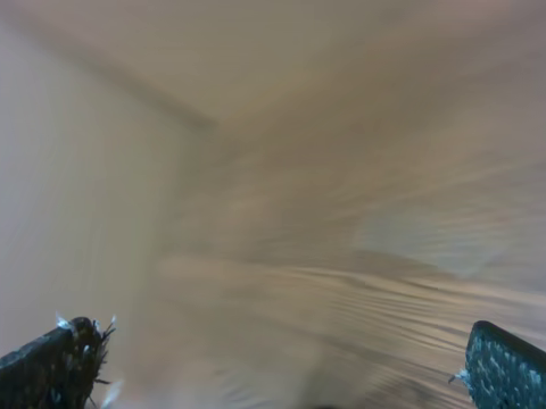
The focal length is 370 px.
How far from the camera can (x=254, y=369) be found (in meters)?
0.488

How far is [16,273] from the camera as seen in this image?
823 mm

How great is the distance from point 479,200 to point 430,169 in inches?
2.63

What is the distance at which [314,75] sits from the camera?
64.1 centimetres

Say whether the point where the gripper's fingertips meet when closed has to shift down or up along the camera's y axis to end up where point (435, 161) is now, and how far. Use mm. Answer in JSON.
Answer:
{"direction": "up", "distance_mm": 78}

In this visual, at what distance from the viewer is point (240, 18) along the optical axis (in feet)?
2.025

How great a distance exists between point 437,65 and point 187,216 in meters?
0.671

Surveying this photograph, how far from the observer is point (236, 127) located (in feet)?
2.840

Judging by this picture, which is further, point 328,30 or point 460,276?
point 328,30

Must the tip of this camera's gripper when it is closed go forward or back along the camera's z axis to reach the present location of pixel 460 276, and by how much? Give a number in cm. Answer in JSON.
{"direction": "forward", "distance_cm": 21.0}

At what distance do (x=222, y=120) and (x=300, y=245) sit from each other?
0.561 m

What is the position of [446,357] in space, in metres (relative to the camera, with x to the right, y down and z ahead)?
(0.140, 0.123, 0.291)

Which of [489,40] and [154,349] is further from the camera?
[154,349]

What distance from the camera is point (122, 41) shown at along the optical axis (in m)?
0.777

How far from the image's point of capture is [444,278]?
0.316 meters

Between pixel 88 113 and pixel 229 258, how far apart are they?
0.575 metres

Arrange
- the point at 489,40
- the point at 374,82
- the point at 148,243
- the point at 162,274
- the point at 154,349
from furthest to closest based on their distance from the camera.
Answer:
the point at 148,243
the point at 162,274
the point at 154,349
the point at 374,82
the point at 489,40

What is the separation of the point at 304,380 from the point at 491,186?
10.97 inches

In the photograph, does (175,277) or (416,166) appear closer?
(416,166)

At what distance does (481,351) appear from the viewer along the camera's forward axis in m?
0.087

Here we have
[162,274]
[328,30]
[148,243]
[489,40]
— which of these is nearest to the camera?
[489,40]

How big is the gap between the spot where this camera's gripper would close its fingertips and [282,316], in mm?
401

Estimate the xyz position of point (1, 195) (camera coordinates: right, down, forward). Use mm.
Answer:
(-592, -19, 828)

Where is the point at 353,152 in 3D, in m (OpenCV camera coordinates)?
(0.105, -0.068, 0.479)

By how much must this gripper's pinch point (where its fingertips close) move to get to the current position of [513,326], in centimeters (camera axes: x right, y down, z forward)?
(17.0, 5.4, 16.4)

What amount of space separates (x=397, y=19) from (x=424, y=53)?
4.06 inches

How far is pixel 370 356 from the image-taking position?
350 millimetres
